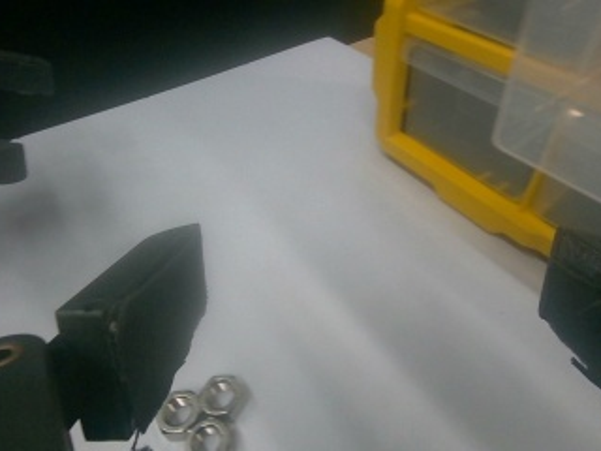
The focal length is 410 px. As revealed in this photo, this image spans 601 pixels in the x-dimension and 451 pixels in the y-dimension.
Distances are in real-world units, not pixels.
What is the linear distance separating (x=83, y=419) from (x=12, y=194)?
36.4 cm

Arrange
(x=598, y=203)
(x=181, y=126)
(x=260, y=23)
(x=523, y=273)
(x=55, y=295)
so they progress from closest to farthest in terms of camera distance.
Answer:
1. (x=598, y=203)
2. (x=523, y=273)
3. (x=55, y=295)
4. (x=181, y=126)
5. (x=260, y=23)

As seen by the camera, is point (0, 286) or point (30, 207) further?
point (30, 207)

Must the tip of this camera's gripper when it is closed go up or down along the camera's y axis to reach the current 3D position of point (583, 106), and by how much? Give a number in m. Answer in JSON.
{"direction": "up", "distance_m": 0.067}

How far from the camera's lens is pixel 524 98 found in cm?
22.1

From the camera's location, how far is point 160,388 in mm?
75

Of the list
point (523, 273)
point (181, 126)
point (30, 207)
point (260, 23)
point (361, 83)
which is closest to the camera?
point (523, 273)

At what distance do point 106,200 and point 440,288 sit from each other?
0.27m

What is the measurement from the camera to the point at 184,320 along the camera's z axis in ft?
0.28

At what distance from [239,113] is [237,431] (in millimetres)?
307

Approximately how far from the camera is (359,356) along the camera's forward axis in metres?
0.23

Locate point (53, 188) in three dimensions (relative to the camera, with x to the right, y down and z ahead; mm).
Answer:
(-209, -31, 363)

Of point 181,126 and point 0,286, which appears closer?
point 0,286

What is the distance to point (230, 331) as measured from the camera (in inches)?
9.94

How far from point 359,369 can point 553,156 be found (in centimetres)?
16.4

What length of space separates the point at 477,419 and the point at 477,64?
7.97 inches

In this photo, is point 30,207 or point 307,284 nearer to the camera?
point 307,284

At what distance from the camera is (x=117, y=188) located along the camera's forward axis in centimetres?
35.7

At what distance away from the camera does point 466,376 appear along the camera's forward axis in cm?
21.9

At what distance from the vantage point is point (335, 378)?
0.23 meters

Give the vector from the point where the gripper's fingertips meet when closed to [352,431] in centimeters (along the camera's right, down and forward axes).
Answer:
(0.9, 9.9, 9.5)

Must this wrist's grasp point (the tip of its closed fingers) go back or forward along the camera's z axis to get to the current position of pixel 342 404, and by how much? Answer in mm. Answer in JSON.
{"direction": "forward", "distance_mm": 104}

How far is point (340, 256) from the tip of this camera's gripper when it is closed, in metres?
0.17

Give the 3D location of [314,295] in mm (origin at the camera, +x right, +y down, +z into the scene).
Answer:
(10, 46, 265)

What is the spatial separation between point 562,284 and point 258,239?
24.0 cm

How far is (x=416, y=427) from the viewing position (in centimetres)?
20.4

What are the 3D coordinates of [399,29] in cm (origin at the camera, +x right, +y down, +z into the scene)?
(6.8, -13.4, 27.3)
